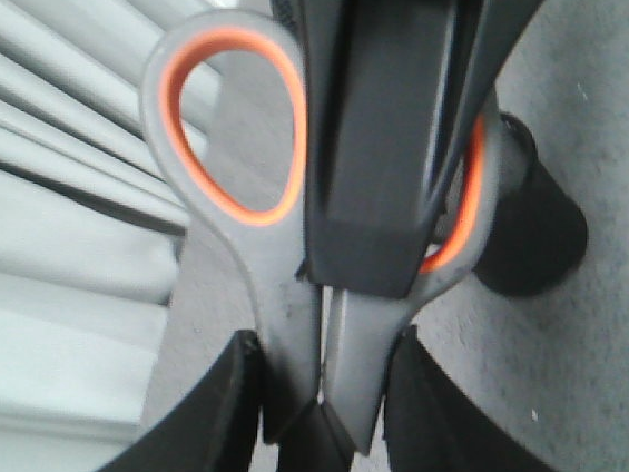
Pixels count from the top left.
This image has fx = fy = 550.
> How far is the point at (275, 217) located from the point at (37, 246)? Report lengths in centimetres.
57.2 centimetres
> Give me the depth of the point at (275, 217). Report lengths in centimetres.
10.1 centimetres
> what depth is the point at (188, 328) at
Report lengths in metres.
0.607 metres
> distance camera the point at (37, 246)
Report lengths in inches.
23.5 inches
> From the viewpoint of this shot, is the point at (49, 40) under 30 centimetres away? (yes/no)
No
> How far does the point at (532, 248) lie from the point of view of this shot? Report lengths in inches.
13.0 inches
